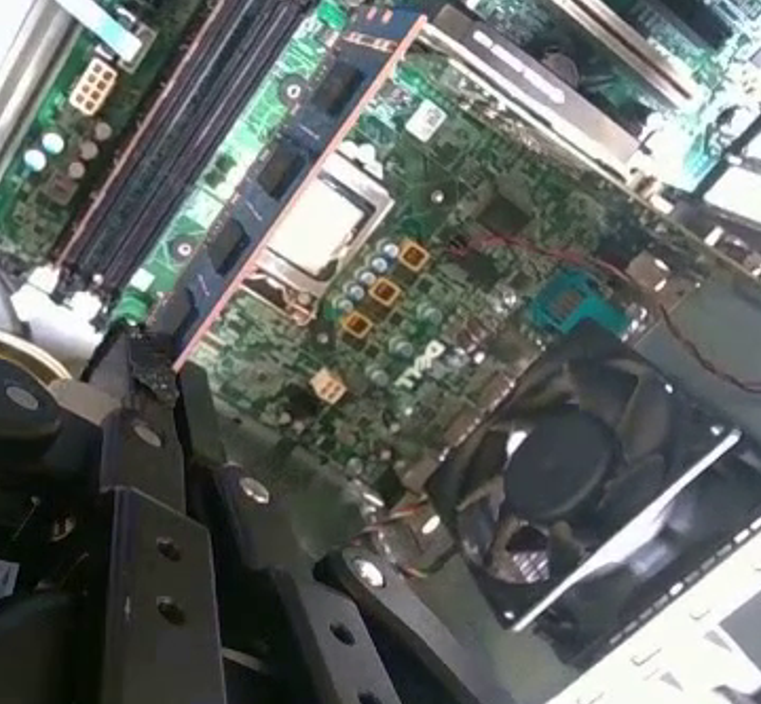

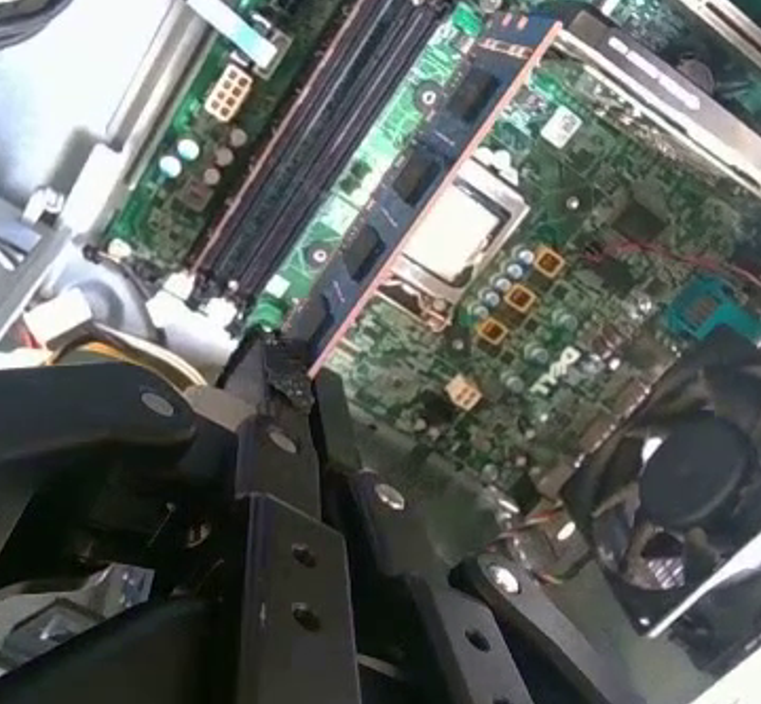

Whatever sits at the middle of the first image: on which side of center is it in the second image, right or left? Right.
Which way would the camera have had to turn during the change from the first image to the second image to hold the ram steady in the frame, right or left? Right.
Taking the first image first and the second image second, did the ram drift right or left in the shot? Right.
